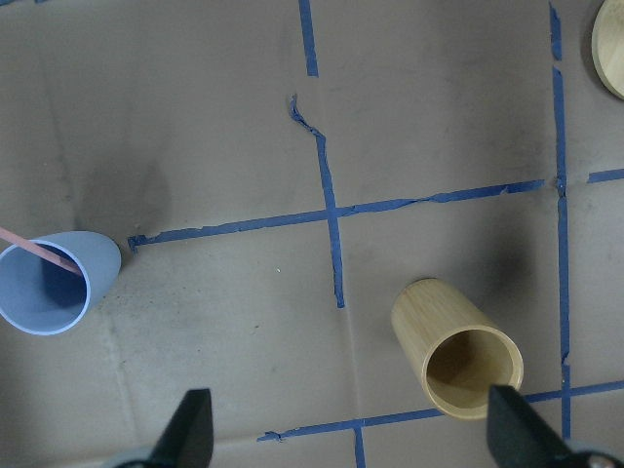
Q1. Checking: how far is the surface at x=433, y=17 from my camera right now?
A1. 0.425m

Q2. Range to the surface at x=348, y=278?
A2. 0.471m

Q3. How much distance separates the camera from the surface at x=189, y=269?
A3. 0.463m

